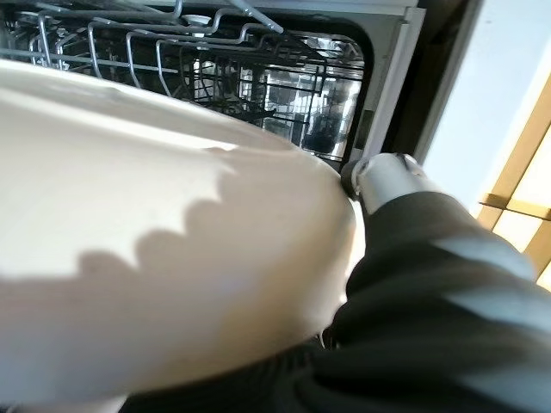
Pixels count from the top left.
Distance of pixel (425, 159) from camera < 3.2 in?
no

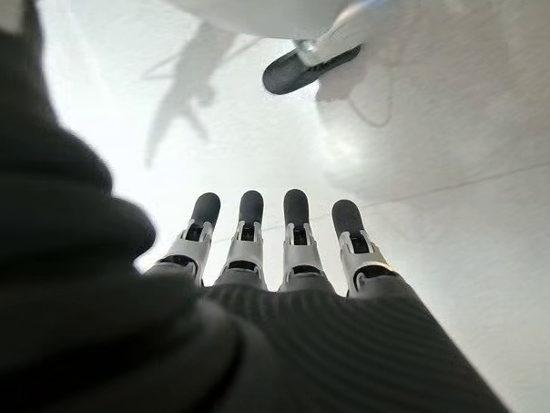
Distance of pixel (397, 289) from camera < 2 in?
no

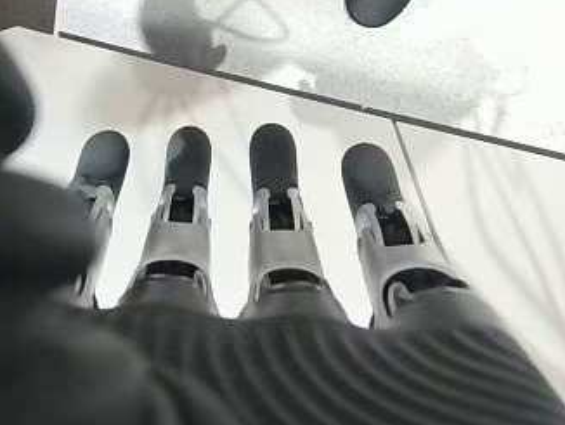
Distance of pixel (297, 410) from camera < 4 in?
yes

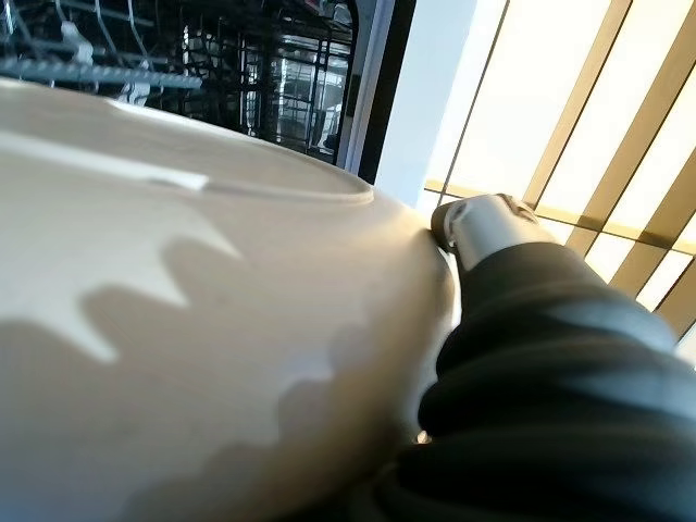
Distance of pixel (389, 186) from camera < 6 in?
no

